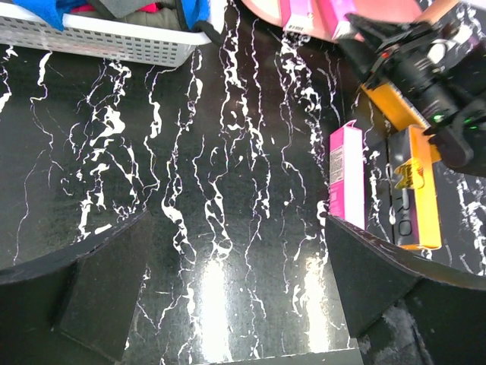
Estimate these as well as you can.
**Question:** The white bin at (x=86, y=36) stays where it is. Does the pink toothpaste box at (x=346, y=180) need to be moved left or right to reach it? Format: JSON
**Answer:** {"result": "left"}

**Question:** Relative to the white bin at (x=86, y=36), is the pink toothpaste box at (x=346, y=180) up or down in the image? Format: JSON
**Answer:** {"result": "down"}

